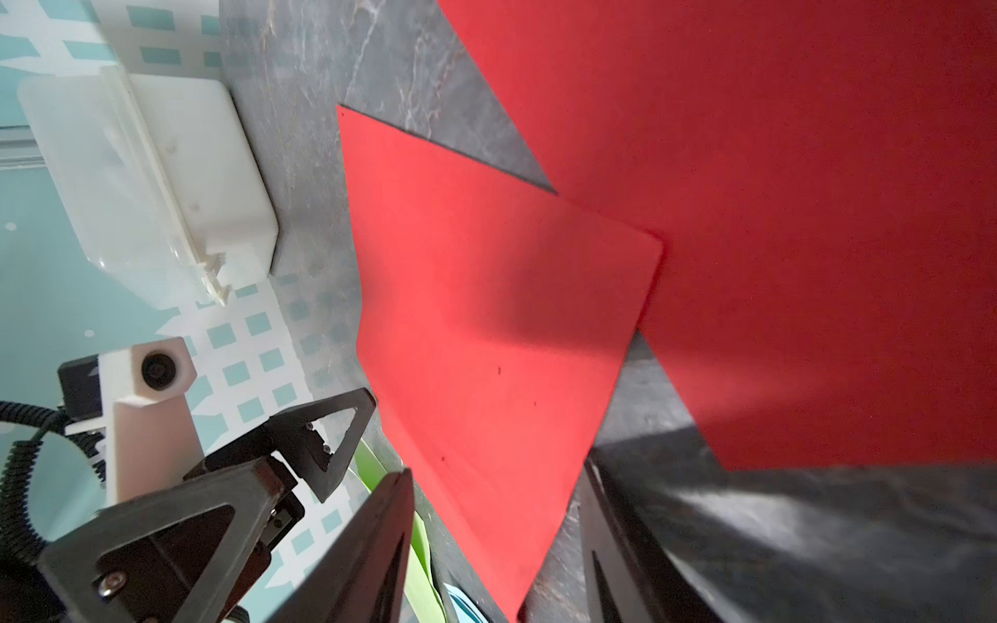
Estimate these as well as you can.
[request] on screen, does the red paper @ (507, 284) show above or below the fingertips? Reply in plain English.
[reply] The red paper @ (507, 284) appears above the fingertips in the picture.
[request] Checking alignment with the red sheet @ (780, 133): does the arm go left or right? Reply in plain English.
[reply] To grasp the red sheet @ (780, 133), the jaws have to slide right.
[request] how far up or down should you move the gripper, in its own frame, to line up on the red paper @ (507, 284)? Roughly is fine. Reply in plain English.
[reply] In the gripper's own frame, the vertical correction needed to align with the red paper @ (507, 284) is 5 cm up.
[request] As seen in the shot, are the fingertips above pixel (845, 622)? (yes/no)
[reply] Yes.
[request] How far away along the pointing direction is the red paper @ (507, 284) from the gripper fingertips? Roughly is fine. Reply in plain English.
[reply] In the pointing direction, the distance still to close between the jaws and the red paper @ (507, 284) is 3 cm.
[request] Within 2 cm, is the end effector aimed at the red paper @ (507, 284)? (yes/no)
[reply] no
